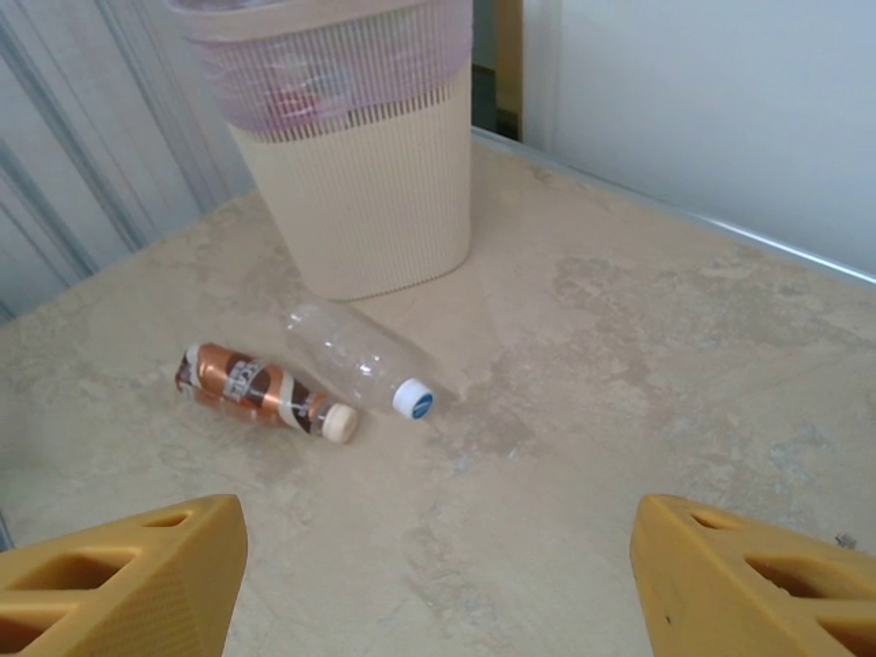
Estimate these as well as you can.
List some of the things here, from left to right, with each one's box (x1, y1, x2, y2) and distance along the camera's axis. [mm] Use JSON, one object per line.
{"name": "striped curtain", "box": [0, 0, 253, 323], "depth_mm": 697}
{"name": "beige trash can", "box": [170, 0, 472, 300], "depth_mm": 438}
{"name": "brown labeled plastic bottle", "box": [175, 344, 357, 443], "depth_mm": 460}
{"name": "clear plastic bottle", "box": [286, 298, 434, 419], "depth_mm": 470}

